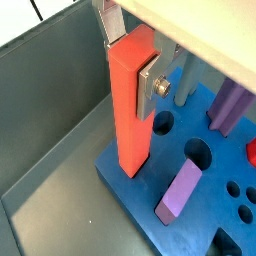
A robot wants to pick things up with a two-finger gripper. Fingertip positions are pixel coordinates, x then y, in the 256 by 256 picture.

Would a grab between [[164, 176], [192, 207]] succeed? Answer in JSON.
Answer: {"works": true}

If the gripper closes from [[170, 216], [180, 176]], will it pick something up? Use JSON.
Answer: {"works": false, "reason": "too_narrow"}

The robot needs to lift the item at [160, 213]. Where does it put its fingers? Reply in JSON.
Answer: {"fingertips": [[162, 180], [189, 212]]}

